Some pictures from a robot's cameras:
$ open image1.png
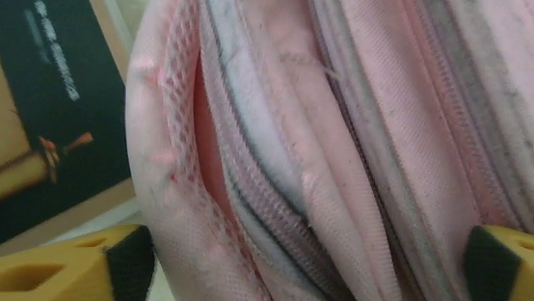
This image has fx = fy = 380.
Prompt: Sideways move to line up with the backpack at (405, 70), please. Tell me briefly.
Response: For the backpack at (405, 70): 2.2cm to the right.

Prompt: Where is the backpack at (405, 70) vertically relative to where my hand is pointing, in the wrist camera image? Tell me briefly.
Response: Just 4.1cm up.

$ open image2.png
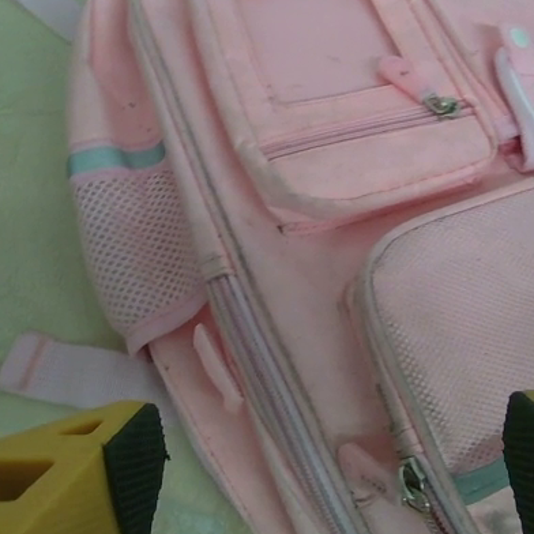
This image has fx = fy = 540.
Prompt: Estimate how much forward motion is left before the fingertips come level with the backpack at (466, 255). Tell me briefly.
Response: 11.7cm more.

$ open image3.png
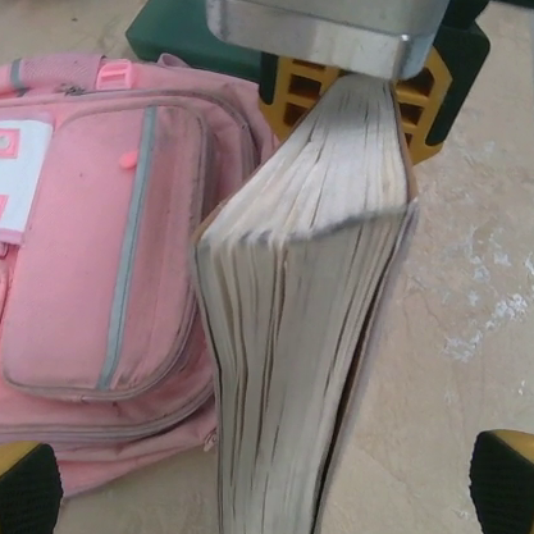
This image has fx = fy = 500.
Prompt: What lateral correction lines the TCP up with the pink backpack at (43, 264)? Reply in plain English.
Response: 14.8cm to the left to line up with the pink backpack at (43, 264).

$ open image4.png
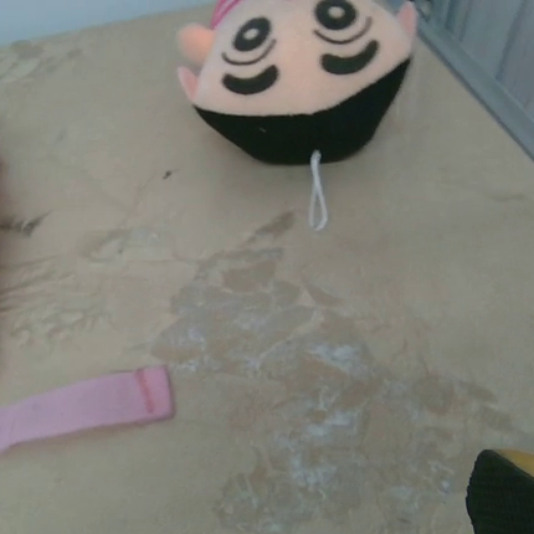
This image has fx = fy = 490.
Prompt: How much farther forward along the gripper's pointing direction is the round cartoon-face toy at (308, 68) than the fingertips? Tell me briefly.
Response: Around 20.2cm to go.

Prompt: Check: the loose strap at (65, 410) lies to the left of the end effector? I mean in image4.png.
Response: yes

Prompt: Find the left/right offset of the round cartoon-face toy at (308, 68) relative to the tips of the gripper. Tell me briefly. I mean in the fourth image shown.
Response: That's 3.9cm to the right.

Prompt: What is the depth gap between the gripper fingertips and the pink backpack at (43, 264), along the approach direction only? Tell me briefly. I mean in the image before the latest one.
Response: 23.4cm in the pointing direction.

